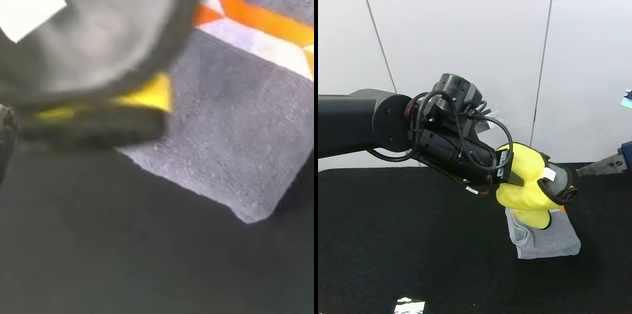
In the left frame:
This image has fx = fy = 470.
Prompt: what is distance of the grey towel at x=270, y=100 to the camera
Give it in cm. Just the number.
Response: 31

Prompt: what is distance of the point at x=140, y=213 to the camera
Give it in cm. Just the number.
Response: 39

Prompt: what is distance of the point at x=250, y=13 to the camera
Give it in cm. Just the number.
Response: 33

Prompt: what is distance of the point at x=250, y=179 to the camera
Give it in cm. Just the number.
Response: 31

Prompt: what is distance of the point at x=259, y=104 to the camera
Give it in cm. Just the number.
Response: 31

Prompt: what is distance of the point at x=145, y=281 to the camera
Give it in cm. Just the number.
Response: 39

